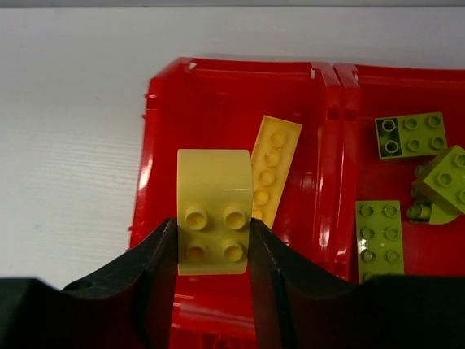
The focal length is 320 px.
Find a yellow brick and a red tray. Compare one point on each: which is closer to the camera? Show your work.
Yellow brick: at (214, 200), depth: about 13.5 cm
Red tray: at (199, 92), depth: about 25.4 cm
Compare the depths: 13.5 < 25.4
Answer: yellow brick
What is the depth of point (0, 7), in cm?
32.7
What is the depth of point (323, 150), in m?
0.186
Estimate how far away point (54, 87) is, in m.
0.306
